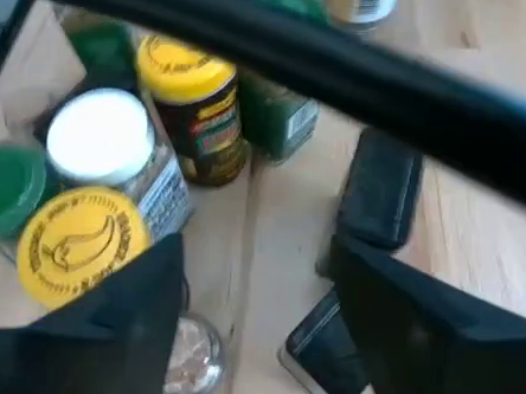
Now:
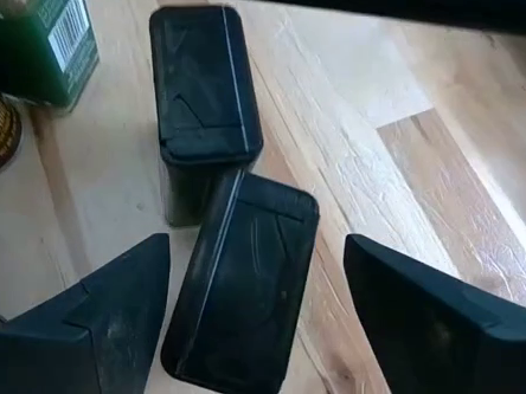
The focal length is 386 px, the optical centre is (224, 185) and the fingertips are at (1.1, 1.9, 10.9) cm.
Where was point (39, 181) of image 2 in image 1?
[241, 203]
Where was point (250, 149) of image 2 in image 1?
[398, 241]
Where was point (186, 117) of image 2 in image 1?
[360, 203]
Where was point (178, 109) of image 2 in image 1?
[357, 196]
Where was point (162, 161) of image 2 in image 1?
[333, 224]
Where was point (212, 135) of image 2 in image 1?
[374, 221]
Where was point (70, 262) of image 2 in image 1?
[239, 267]
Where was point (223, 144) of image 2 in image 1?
[379, 230]
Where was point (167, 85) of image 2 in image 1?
[356, 179]
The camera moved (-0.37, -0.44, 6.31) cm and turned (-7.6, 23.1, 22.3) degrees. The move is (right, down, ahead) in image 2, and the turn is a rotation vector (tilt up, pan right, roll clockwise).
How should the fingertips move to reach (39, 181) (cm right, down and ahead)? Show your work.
Same point in image 1: (241, 203)
Lens distortion: small
With the camera's turn undone = (241, 203) rotated by (7.6, -23.1, -22.3) degrees = (79, 175)
Disparity in x = 79 − 39 = 40 px
Pixels from centre = 79 − 224 = -145 px
Depth = (focal length × move right − pixels from centre × move ahead) ÷ disparity = (386 × (-0.37) − (-145) × 6.31) ÷ 40 = (-142.82 − (-914.95)) ÷ 40 = 772.13 ÷ 40 = 19.3 cm
Right of the camera = (x − centre x) × depth ÷ focal length = (39 − 224) × 19.3 ÷ 386 = -9.2 cm
Down from the camera = (y − centre y) × depth ÷ focal length = (181 − 185) × 19.3 ÷ 386 = -0.2 cm
From the fingertips = (right, down, depth) − fingertips = (-9.2, -0.2, 19.3) − (1.1, 1.9, 10.9) = (-10.3, -2.1, 8.4) cm
If I closed now, would that point be between the fingertips? no
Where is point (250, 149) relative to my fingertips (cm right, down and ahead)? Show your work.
Same point in image 1: (398, 241)
Lens distortion: small, but there's too little parallax to triangulate reliably
Depth by eye ≈ 11.5 cm
Right of the camera = (x − centre x) × depth ÷ focal length = (250 − 224) × 11.5 ÷ 386 = 0.8 cm
Down from the camera = (y − centre y) × depth ÷ focal length = (149 − 185) × 11.5 ÷ 386 = -1.1 cm
From the fingertips = (right, down, depth) − fingertips = (0.8, -1.1, 11.5) − (1.1, 1.9, 10.9) = (-0.3, -3.0, 0.6) cm
If I closed now, would that point be between the fingertips? no
